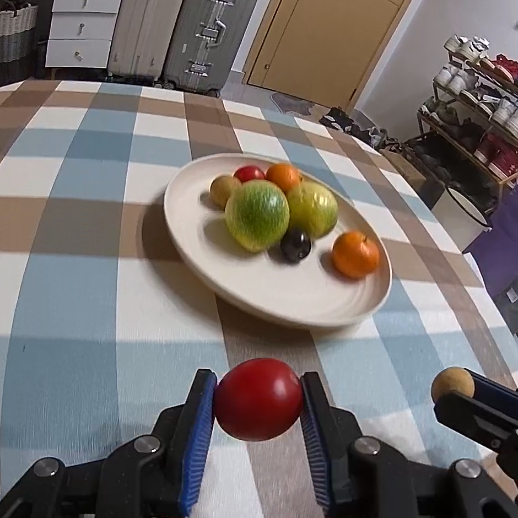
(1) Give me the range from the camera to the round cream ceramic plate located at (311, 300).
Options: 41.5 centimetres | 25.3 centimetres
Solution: 25.3 centimetres
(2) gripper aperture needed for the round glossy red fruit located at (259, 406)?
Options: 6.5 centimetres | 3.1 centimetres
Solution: 3.1 centimetres
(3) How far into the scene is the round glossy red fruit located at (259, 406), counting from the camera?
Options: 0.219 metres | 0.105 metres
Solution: 0.105 metres
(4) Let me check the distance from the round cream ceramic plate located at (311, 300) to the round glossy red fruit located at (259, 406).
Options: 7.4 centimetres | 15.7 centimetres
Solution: 15.7 centimetres
